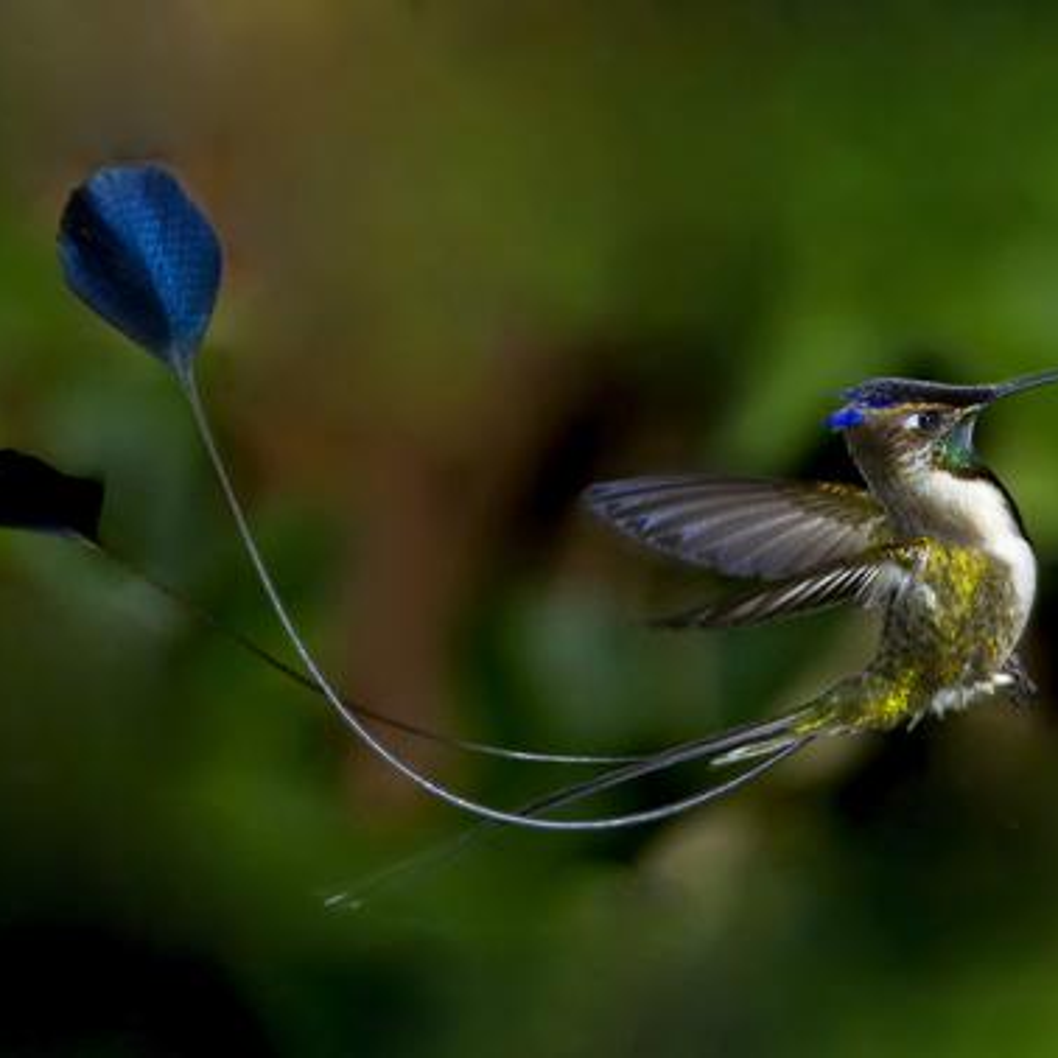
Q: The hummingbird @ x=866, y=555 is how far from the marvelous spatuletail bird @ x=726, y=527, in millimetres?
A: Just about 18 millimetres.
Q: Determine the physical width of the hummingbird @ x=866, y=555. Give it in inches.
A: About 2.0 inches, judging by the image.
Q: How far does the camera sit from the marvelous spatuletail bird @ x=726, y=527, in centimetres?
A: Close to 37.5 centimetres.
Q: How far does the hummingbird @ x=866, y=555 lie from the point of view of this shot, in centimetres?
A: 38.1 centimetres or so.
